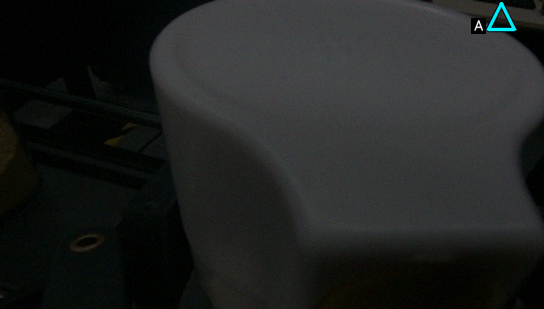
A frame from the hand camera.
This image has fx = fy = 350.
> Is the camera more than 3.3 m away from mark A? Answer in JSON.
{"result": false}
